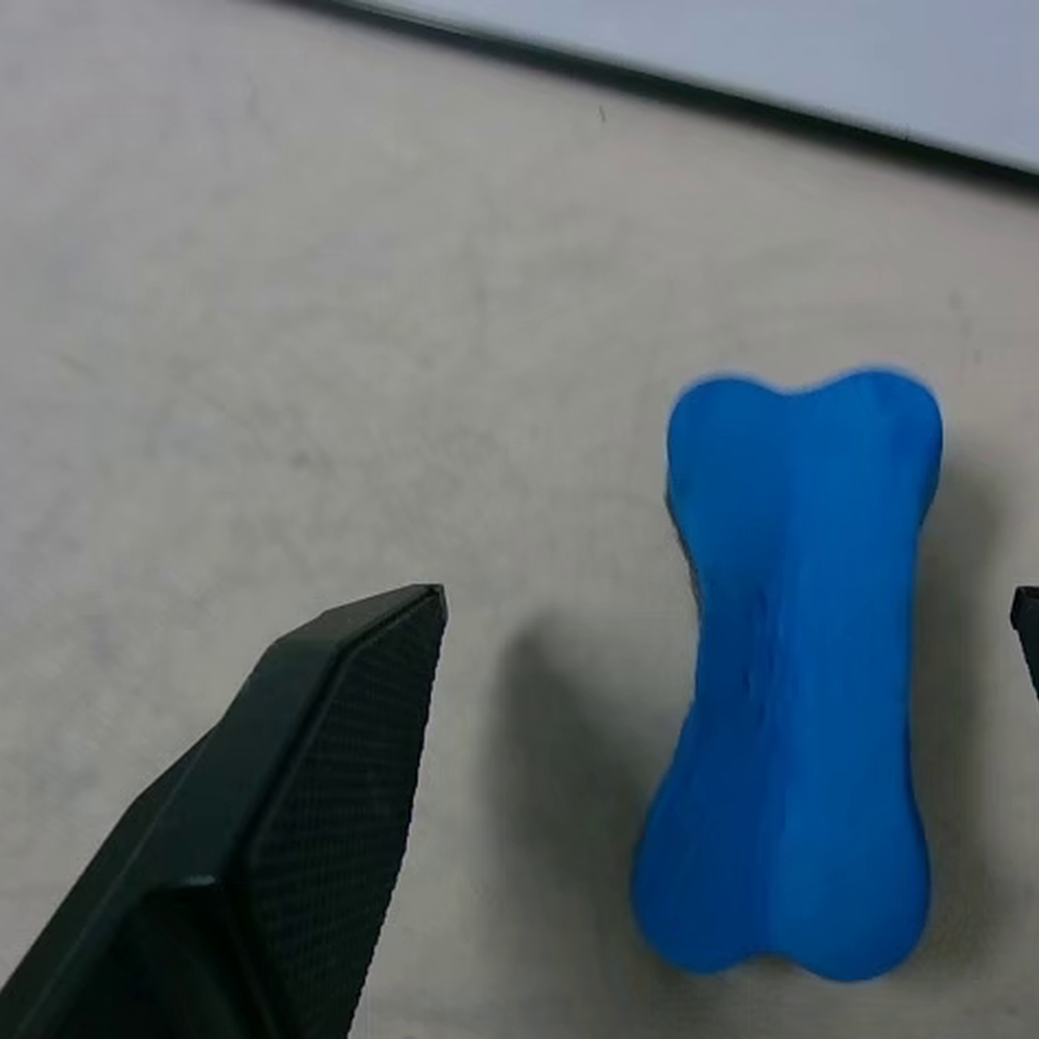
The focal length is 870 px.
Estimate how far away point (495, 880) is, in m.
0.104
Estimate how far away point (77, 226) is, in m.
0.153
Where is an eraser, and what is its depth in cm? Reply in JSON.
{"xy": [801, 681], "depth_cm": 9.4}
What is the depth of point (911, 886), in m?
0.086
